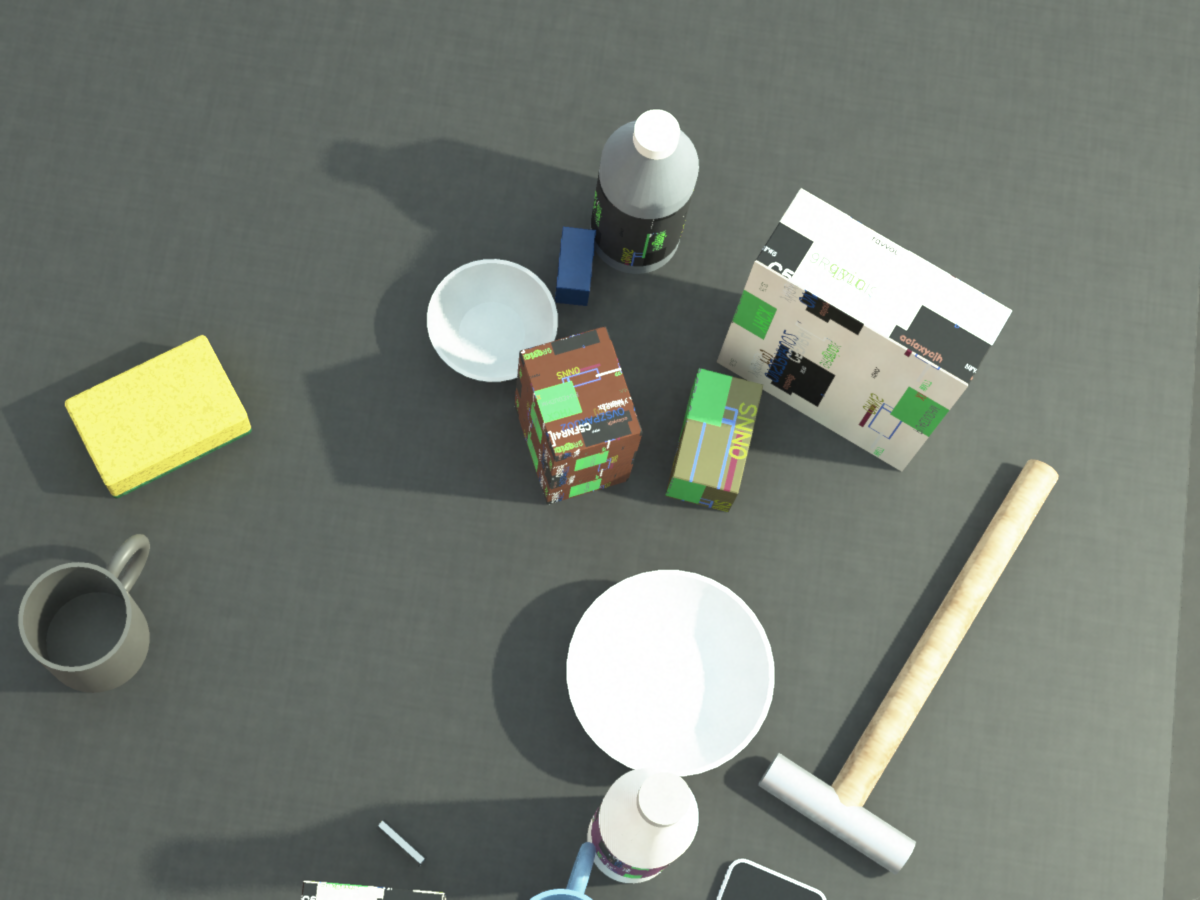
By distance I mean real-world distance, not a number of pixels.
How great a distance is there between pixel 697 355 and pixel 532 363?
0.595ft

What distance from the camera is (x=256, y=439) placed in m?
1.430

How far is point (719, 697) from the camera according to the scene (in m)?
1.394

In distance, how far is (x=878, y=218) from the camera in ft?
4.965

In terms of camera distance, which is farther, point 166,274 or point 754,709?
point 166,274

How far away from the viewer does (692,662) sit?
55.18 inches

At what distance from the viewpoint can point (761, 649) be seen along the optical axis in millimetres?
1374

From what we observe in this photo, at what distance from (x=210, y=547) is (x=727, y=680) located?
37.4 centimetres

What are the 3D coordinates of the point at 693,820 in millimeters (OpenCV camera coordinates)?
(57, 227, 1226)

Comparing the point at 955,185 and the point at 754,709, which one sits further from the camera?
the point at 955,185

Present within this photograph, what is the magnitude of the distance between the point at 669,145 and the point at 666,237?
115 mm

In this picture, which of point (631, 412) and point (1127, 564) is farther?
point (1127, 564)

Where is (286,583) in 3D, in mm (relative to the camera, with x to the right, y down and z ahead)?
(-220, 94, 1402)

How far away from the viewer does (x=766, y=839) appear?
137.4 centimetres

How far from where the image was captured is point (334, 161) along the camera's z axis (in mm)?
1496

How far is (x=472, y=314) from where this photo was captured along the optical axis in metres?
1.465

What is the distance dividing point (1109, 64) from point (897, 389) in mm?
402
